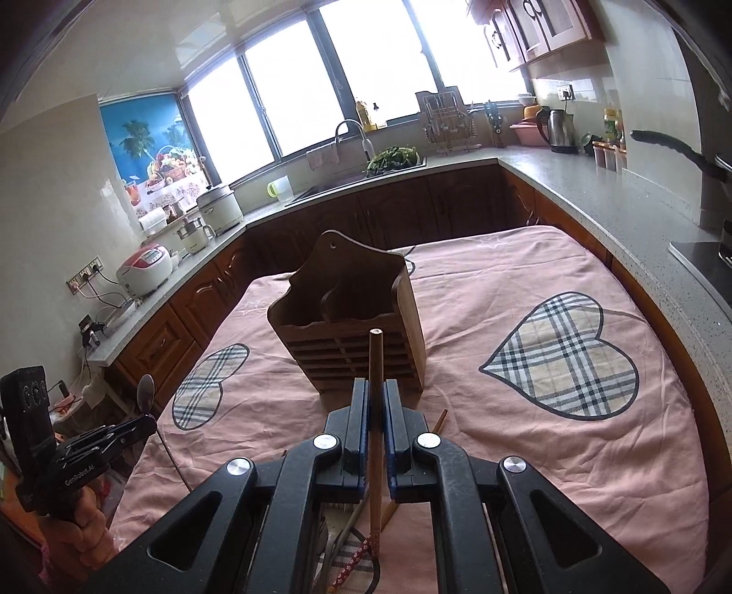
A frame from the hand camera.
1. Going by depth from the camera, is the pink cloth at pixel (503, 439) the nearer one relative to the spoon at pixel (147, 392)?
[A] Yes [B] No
[B]
